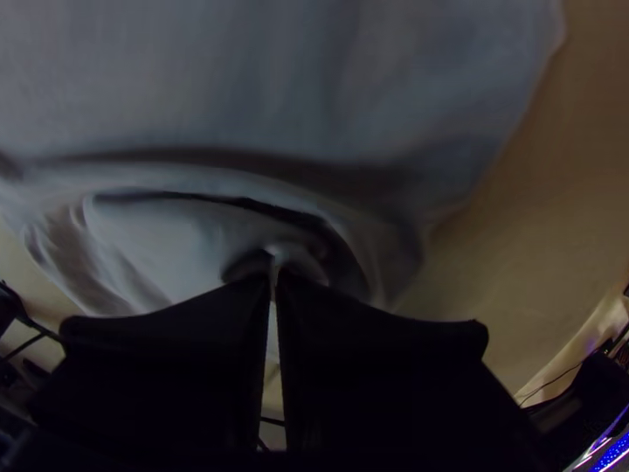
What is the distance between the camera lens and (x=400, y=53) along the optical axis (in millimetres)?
91

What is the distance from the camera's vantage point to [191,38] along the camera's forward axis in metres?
0.082

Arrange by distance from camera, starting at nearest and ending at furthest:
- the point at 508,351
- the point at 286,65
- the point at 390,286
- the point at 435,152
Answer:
the point at 286,65 → the point at 435,152 → the point at 390,286 → the point at 508,351

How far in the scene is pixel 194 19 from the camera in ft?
0.255

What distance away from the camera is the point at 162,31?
7.9cm

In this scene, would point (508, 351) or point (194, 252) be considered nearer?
point (194, 252)

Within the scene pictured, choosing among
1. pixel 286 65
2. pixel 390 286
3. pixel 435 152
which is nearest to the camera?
pixel 286 65

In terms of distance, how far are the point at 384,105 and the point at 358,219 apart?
0.048 meters

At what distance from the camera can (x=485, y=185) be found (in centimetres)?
13.0

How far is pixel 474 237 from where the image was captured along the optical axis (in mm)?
148

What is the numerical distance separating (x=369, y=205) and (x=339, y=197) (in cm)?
1.3

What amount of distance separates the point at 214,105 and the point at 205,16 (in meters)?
0.034

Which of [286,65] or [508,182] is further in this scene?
[508,182]

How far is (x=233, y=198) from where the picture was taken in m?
0.117

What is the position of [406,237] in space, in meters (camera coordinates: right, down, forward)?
(0.043, 0.001, 0.135)

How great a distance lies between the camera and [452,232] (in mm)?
145

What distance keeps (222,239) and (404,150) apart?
80 mm

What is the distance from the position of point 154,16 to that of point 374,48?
8.1 cm

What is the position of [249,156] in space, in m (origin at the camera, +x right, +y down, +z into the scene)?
(-0.025, -0.031, 0.110)

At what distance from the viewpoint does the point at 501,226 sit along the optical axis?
14.6 centimetres

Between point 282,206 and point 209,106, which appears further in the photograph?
point 282,206

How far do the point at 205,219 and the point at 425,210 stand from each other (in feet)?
0.310

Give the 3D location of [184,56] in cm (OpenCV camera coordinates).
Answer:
(-4.5, -6.4, 8.6)
